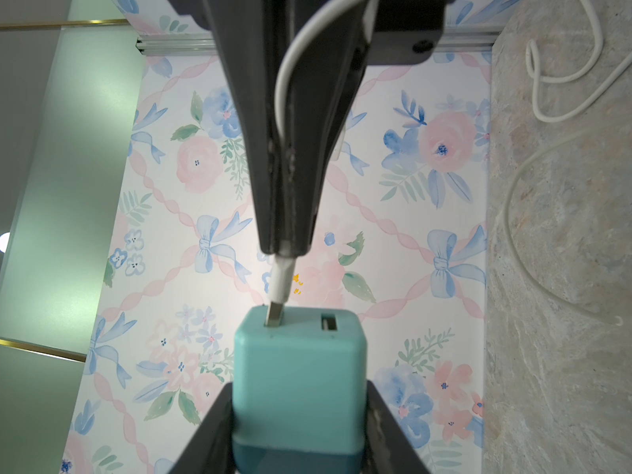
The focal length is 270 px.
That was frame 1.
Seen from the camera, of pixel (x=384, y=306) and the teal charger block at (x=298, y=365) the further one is pixel (x=384, y=306).
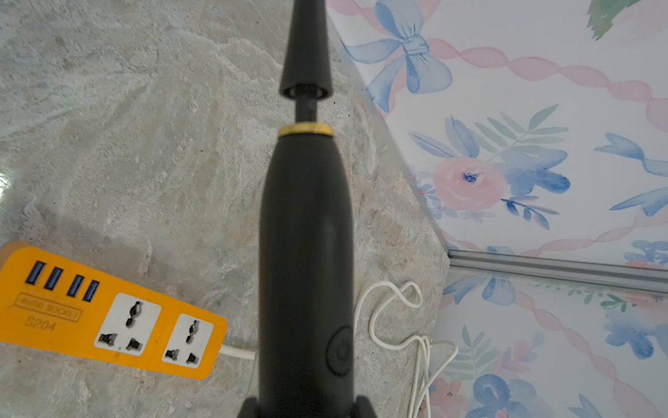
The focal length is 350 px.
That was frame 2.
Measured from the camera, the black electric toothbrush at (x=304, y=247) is 7.6cm away.
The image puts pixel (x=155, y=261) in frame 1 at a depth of 66.4cm.
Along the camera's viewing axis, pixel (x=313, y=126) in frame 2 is 8.2cm out.
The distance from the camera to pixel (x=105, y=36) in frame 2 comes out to 23.4cm.
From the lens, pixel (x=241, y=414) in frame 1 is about 7.9cm away.
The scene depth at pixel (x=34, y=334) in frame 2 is 18.2cm.
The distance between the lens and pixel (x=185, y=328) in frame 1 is 63.2cm.
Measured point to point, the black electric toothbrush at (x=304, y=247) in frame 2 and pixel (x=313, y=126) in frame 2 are 2.7cm apart.
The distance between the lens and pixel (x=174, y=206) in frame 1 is 68.1cm.
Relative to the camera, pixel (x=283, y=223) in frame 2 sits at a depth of 7.7cm.
